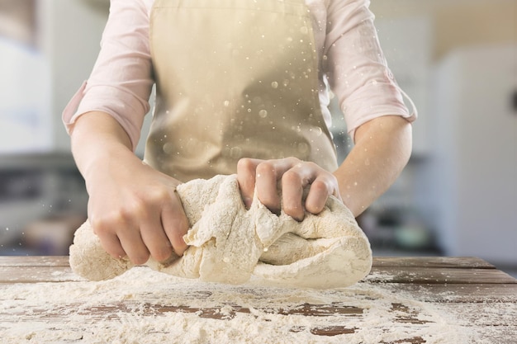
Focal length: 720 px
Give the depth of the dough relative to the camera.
63.3 cm
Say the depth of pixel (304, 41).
93.2 cm
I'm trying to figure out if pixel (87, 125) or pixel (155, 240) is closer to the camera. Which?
Pixel (155, 240)
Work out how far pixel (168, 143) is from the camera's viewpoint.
93.5 cm
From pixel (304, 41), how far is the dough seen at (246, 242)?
38.5 cm
